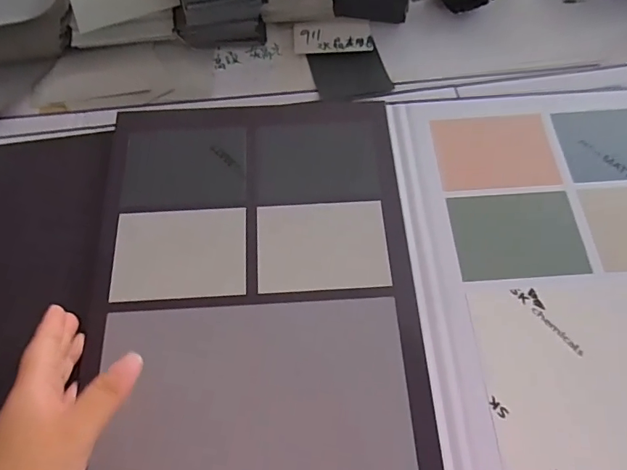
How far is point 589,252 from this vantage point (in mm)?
400

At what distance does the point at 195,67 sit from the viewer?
516mm

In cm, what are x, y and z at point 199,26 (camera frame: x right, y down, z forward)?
(-12.2, -22.3, 49.8)

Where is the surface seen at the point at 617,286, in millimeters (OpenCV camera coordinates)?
(247, 42, 379)

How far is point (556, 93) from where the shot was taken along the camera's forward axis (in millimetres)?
474

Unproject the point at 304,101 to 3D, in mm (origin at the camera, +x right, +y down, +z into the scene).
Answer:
(-9, -137, 481)

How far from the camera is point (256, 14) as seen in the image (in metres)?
0.505

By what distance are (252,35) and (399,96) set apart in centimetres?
18.2

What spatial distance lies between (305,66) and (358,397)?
356mm

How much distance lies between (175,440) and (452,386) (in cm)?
21.2

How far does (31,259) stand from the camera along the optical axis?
1.338ft

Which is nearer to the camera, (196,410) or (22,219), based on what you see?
(196,410)

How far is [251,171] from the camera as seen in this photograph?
42.7 cm

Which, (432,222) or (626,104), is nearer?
(432,222)

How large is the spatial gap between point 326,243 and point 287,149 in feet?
0.332

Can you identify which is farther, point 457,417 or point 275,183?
point 275,183

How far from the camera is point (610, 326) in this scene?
371 millimetres

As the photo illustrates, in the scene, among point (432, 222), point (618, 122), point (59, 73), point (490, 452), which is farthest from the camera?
point (59, 73)

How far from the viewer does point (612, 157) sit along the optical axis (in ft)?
1.449

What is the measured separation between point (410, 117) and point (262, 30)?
0.662 feet

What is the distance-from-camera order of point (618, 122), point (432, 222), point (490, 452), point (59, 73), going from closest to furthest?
point (490, 452) < point (432, 222) < point (618, 122) < point (59, 73)

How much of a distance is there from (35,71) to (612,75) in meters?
0.618

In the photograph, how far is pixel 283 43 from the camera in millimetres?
533
